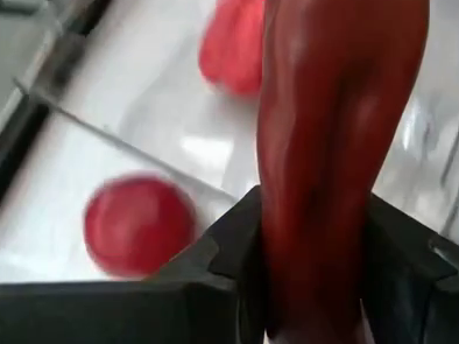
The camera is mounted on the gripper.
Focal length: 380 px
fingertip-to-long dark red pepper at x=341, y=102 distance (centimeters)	5
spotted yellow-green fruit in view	no
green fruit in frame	no
